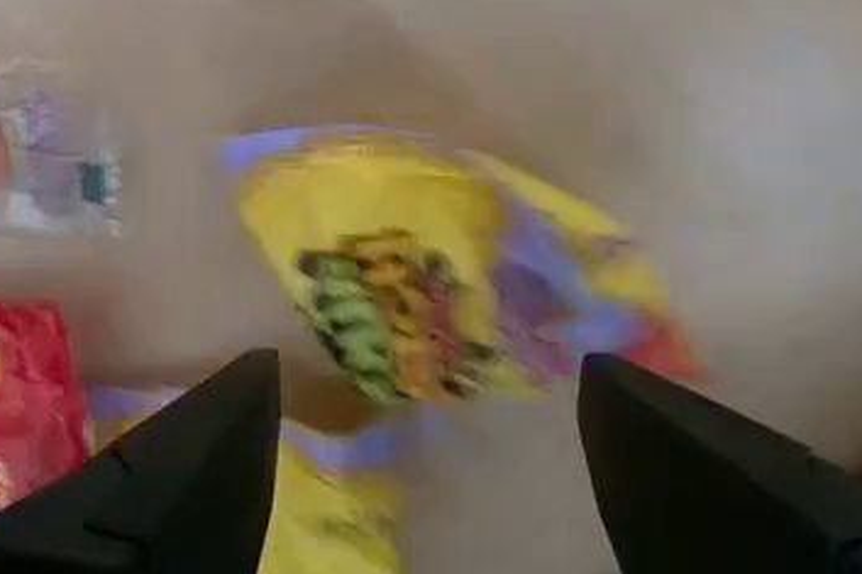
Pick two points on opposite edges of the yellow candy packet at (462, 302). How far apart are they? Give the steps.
Real size ≈ 3.9 cm
Endpoints: (451, 150), (470, 394)
Size in pixels = √((470 - 451)² + (394 - 150)²) = 245 px
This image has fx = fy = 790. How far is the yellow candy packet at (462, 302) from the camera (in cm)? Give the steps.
Depth = focal length × real size / size in pixels = 790 × 3.9 / 245 = 12.6 cm
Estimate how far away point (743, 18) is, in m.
0.135
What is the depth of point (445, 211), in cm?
12.2
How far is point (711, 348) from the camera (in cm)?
15.5
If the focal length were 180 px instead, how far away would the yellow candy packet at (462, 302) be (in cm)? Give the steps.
Depth = focal length × real size / size in pixels = 180 × 3.9 / 245 = 2.9 cm
